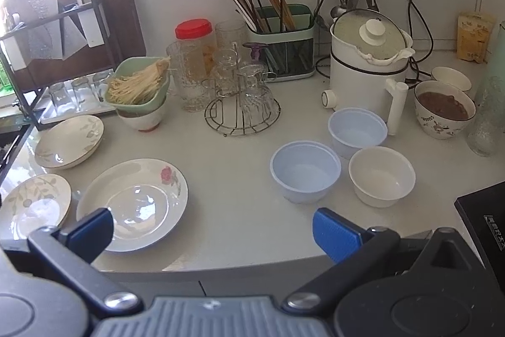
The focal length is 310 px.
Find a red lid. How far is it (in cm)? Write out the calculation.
Location: (191, 29)
Endpoints: (175, 32), (211, 26)
Size in pixels = √((211 − 175)² + (32 − 26)²) = 36 px
Physical size ≈ 8.9 cm
Distance = focal length × physical size ÷ size in pixels = 310 × 8.9 ÷ 36 = 76.6 cm
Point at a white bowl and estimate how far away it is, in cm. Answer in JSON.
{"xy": [305, 167], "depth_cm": 54.0}
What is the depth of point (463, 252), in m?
0.063
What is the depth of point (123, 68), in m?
0.681
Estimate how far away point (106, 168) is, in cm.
61.8
